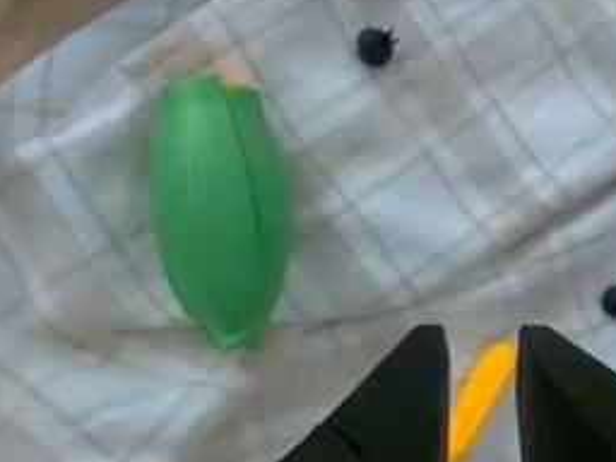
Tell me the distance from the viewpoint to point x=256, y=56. 29.1 centimetres
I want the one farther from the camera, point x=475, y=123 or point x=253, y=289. point x=475, y=123
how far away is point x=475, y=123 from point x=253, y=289 12.0 centimetres
